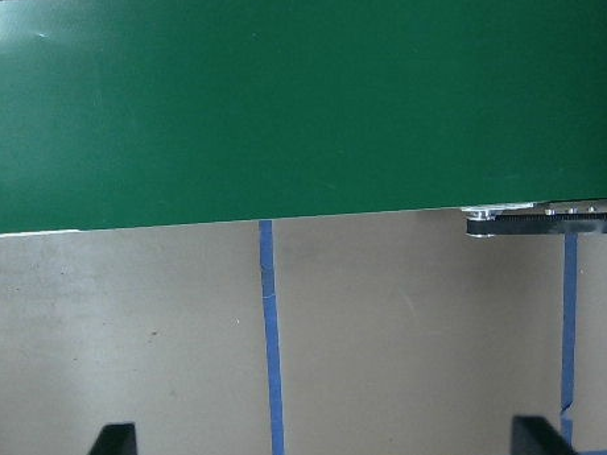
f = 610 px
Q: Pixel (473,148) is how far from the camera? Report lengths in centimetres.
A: Approximately 39.9 centimetres.
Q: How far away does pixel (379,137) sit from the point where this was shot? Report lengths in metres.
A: Approximately 0.395 metres.
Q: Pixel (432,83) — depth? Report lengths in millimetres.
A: About 391 millimetres.
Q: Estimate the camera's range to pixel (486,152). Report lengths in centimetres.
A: The depth is 40.0 centimetres.
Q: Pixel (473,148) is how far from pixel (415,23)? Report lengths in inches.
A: Around 3.4 inches.
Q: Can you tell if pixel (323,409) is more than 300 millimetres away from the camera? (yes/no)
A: yes
